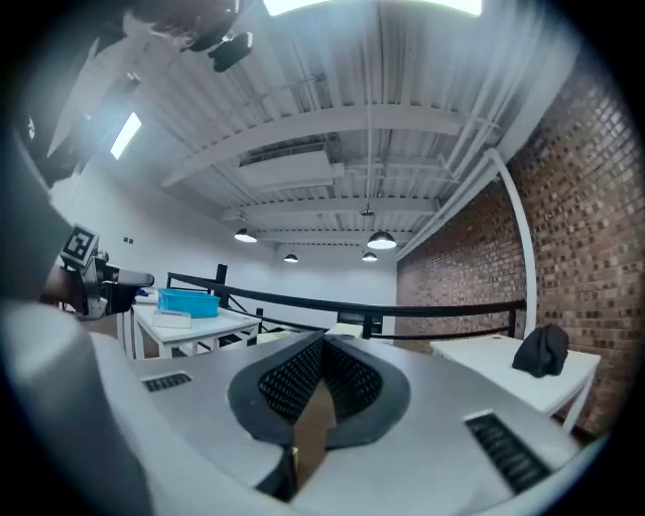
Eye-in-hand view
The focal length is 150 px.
- Could you check if the point at (x=274, y=298) is closer to the camera than 60 centimetres? Reply YES or NO.
- NO
- Can you tell how far the point at (x=422, y=143) is from the camera? Roughly is fine. Say it as you would aloud.
- One hundred sixty-nine centimetres
- What depth would a depth sensor at the camera report for the point at (x=265, y=283)? Roughly is fine. Say it as you would aloud.
- Six hundred twenty-nine centimetres
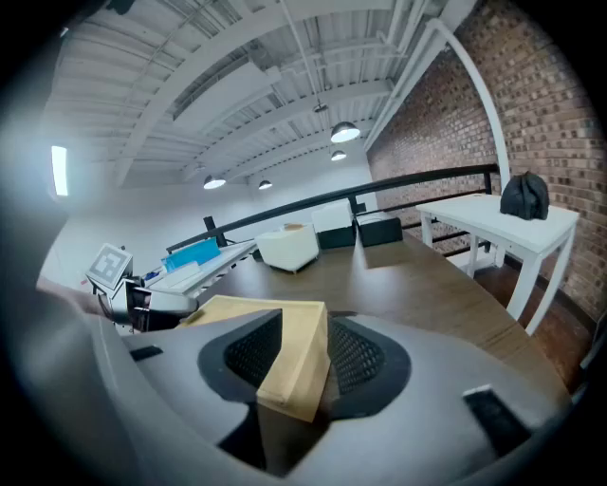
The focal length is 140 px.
- Could you check if the point at (x=323, y=294) is closer to the camera than 14 centimetres? Reply YES or NO.
- NO
- Can you tell how far the point at (x=265, y=269) is from the camera? Roughly is fine. Say it as you would aloud.
- Fifty-seven centimetres
- What depth would a depth sensor at the camera report for the point at (x=198, y=268)? Roughly is fine. Say it as you would aloud.
- Seventy-six centimetres
